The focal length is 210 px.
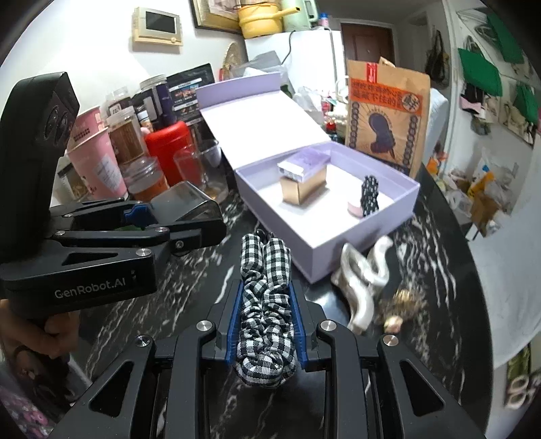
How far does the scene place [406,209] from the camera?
263 millimetres

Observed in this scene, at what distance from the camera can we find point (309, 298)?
0.220m

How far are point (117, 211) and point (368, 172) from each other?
385mm

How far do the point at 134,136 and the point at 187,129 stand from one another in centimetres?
11.6

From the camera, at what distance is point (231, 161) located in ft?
1.167

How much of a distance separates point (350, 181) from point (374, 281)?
9.70 inches

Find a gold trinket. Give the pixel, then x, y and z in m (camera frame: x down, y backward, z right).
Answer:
[403, 301], at (0.069, -0.163, 0.134)

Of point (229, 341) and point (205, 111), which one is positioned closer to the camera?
point (229, 341)

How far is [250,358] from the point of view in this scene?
2.95 inches

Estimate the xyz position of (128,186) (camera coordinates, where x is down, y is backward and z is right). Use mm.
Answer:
(-80, -316, -252)

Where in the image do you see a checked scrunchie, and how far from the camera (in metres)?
(265,304), 0.102 metres

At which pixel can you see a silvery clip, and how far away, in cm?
[363, 280], 18.9 cm

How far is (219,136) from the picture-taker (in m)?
0.379

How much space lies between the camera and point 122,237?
0.082 metres

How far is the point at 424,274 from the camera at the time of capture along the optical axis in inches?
8.18

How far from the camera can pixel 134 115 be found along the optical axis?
0.290 m

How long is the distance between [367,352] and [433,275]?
22.9cm

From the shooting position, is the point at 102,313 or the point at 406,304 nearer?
the point at 406,304

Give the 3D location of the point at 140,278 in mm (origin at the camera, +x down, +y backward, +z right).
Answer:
(20, -72, -51)
